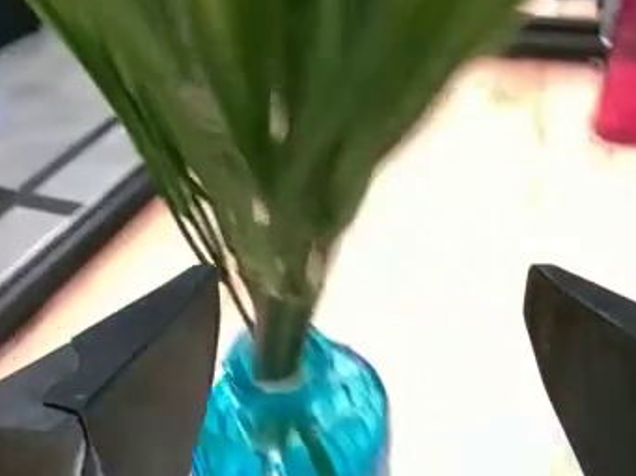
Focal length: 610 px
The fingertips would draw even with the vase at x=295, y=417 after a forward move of 2.4cm.
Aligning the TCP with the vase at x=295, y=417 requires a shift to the left.
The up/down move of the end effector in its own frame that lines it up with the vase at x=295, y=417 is 4.7cm down.
